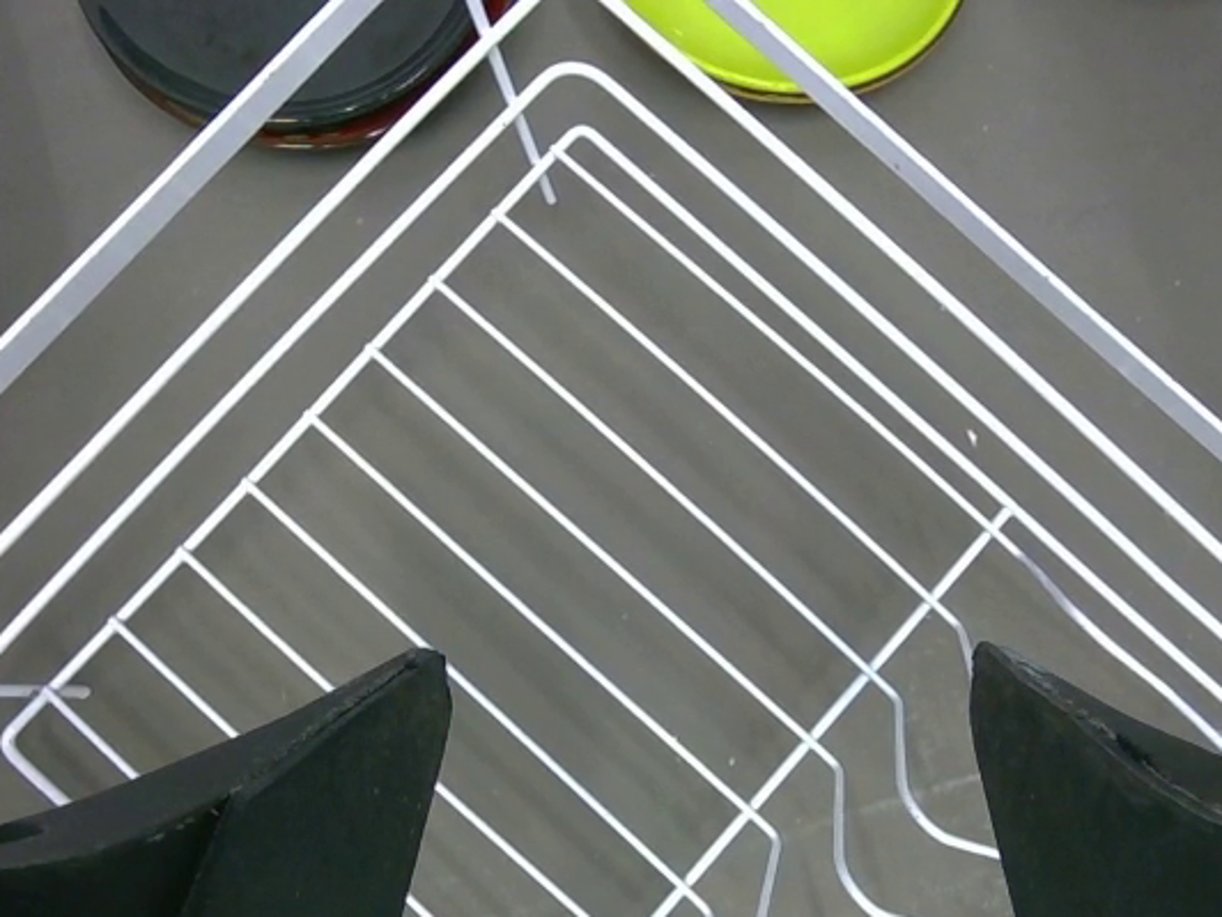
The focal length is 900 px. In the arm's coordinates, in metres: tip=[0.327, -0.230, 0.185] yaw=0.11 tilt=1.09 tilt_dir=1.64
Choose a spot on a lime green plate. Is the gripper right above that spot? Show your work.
Lime green plate: at (862, 40)
Where the gripper would land: (672, 713)
Gap right in the image ≈ 0.071 m
Gap up in the image ≈ 0.257 m
Image right, in the arm's axes = (cos(yaw), sin(yaw)) = (cos(0.11), sin(0.11)) = (0.994, 0.110)
Image up, in the arm's axes = (-sin(yaw), cos(yaw)) = (-0.110, 0.994)
Move = gap right * image right + gap up * image up = 0.071 * (0.994, 0.110) + 0.257 * (-0.110, 0.994) = (0.042, 0.263) m
Goal = tip + move = (0.327, -0.230) + (0.042, 0.263) = (0.369, 0.033) m
Length of the move = sqrt(0.042^2 + 0.263^2) = 0.266 m
Lined up (within 0.02 m)? 0.266 >= 0.02, so no
